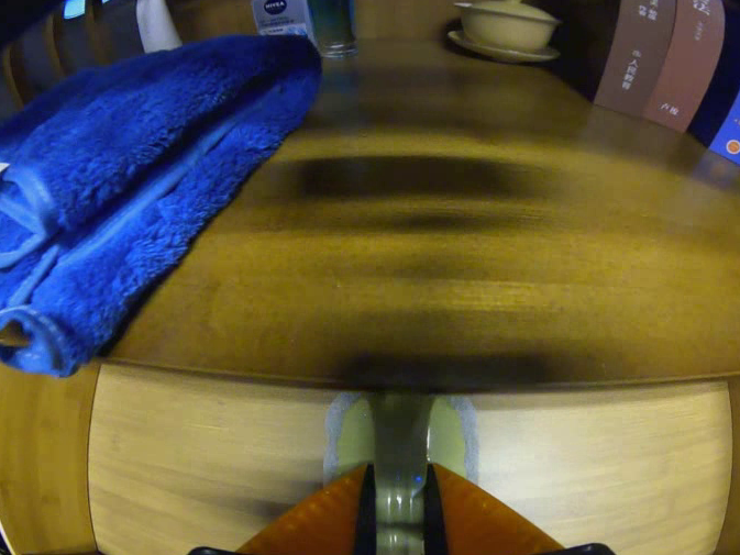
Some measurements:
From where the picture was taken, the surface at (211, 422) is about 0.188 m away.
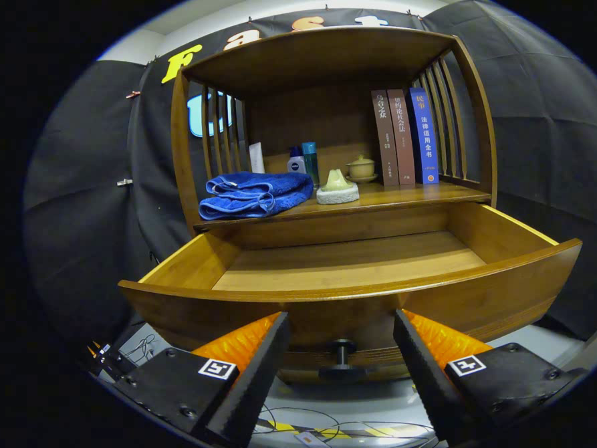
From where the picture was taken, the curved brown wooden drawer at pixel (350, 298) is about 0.123 m away.
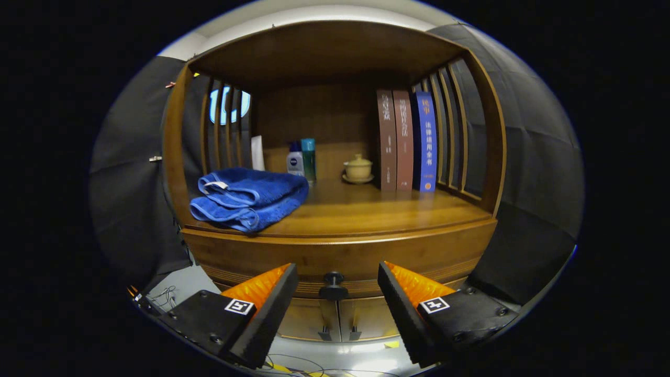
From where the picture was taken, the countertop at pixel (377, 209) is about 0.277 m away.
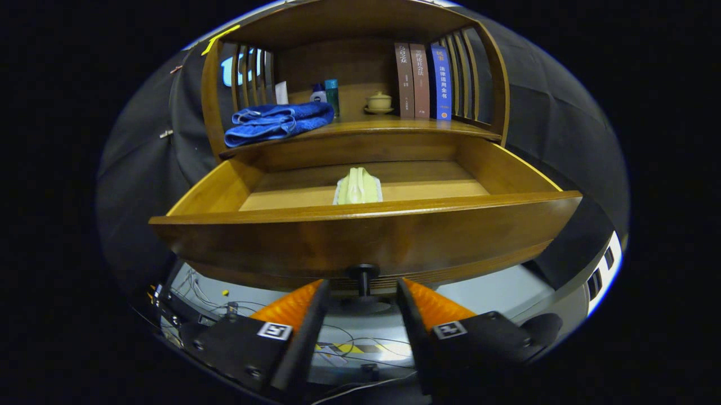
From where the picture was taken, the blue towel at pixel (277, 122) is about 0.248 m away.
